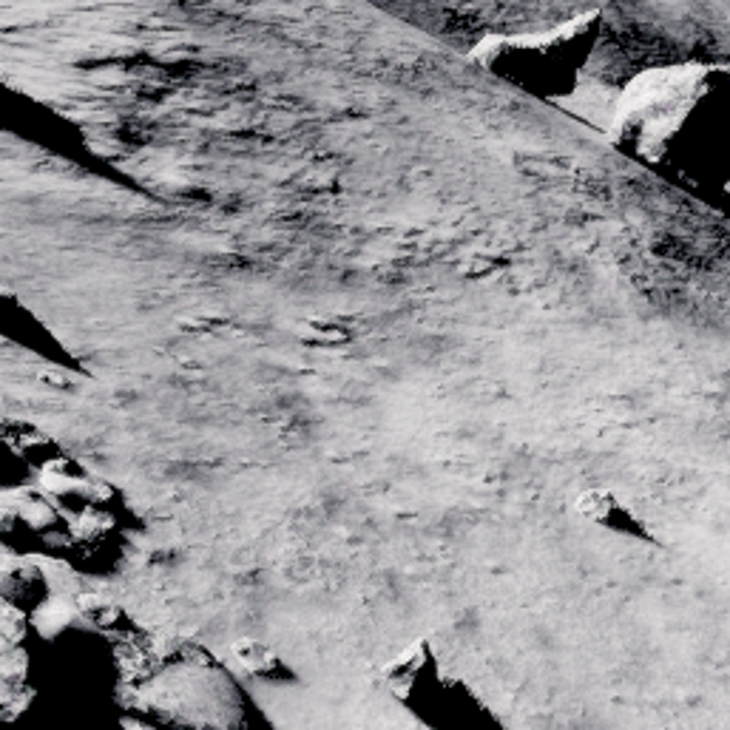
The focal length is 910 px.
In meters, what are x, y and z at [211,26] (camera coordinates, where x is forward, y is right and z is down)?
(38.36, -6.47, -13.29)

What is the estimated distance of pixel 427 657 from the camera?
368 inches

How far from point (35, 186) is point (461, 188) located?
18.0 m

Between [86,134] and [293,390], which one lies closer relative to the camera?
[293,390]

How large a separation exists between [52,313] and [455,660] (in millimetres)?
8766

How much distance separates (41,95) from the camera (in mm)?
25810

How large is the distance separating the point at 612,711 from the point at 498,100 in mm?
43071

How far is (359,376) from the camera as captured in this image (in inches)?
739

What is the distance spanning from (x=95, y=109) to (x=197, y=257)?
28.6ft

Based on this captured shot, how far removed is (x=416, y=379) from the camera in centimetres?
1998

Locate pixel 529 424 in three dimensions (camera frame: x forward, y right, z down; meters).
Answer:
(20.37, 3.34, 1.39)

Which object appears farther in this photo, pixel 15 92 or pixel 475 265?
pixel 475 265

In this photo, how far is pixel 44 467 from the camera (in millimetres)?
10217

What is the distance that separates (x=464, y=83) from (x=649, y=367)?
27.1 m

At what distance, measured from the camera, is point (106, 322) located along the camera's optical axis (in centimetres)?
1563

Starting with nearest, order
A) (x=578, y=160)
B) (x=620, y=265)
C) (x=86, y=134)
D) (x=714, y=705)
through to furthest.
1. (x=714, y=705)
2. (x=86, y=134)
3. (x=620, y=265)
4. (x=578, y=160)

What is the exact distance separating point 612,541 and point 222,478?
297 inches

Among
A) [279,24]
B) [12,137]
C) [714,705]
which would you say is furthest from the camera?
[279,24]

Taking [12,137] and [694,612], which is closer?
[694,612]

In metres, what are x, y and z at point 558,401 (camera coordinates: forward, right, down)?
(22.51, 4.31, 1.01)

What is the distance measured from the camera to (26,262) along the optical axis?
16.4m

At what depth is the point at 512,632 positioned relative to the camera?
12.0 metres

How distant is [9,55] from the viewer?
27291 mm
